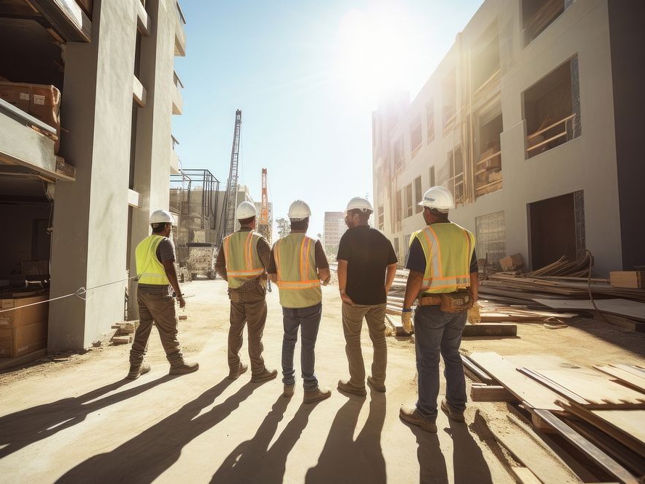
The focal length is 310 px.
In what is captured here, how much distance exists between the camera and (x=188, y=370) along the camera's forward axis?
412cm

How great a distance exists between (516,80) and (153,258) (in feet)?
46.6

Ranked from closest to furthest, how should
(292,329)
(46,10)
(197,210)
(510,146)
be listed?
1. (292,329)
2. (46,10)
3. (510,146)
4. (197,210)

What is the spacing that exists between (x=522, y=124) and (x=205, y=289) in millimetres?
14743

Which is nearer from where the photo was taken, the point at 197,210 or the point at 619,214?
the point at 619,214

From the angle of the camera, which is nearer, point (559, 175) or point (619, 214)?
point (619, 214)

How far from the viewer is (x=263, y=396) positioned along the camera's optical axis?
3.41 m

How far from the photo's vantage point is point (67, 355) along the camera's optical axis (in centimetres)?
461

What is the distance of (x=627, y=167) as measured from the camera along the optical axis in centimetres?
826

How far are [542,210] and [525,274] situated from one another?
290 centimetres

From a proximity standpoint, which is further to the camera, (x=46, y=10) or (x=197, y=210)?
(x=197, y=210)

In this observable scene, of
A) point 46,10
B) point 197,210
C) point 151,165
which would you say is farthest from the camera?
point 197,210

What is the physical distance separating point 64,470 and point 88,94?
560cm

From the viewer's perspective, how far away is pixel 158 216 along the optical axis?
162 inches

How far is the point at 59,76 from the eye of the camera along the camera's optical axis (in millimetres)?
7401

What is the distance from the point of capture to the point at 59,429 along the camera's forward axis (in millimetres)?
2684

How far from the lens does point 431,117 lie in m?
19.9

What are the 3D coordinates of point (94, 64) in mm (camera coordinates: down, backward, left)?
(-3084, -5164, 3971)

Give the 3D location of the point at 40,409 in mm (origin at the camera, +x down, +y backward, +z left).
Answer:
(1738, -3043, 2920)

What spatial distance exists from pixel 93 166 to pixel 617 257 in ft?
39.3

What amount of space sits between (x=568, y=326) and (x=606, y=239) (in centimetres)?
347

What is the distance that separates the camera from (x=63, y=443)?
248 cm

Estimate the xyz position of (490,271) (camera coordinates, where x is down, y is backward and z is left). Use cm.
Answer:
(121, -1308, -684)
